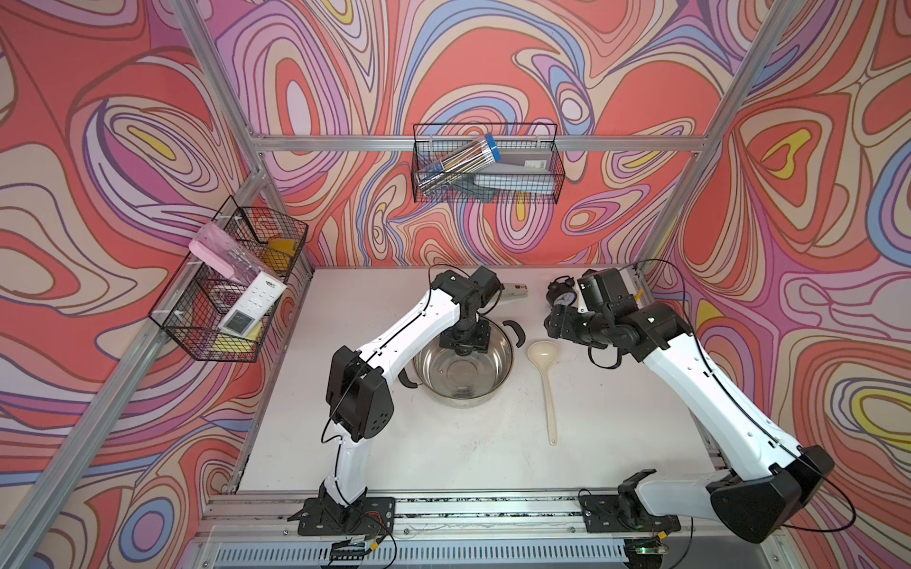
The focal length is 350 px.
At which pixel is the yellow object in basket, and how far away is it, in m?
(278, 254), 0.790 m
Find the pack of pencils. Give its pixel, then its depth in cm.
(484, 152), 79.0 cm
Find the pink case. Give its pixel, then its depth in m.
(237, 259), 0.734 m
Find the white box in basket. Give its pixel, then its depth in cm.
(525, 170), 90.0 cm
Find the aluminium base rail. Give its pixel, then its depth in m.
(464, 528), 0.737 m
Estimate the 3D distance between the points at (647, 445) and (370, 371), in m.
0.742
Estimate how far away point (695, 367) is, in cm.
45.8
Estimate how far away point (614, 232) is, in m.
1.166
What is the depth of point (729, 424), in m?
0.420
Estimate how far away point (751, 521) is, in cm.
42.0
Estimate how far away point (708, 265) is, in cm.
92.7
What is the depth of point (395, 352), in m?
0.518
